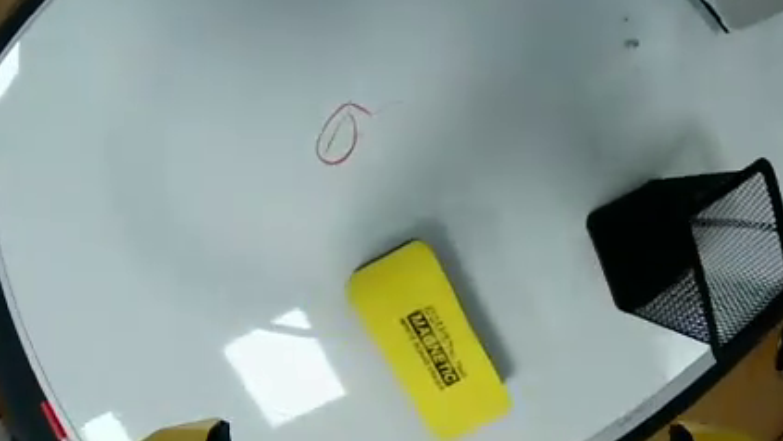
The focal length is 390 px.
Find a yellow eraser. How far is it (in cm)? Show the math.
Location: (400, 293)
Edge pixels: (390, 364), (468, 322)
Apparent size = sqrt((468 - 390)**2 + (364 - 322)**2) = 89 px
Physical size ~ 4.7 cm
Distance from the camera = focal length * physical size / apparent size = 390 * 4.7 / 89 = 20.6 cm
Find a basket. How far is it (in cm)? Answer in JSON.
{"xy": [693, 251], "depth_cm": 14.2}
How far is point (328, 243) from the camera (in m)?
0.215
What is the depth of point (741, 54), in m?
0.245
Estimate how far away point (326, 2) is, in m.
0.199
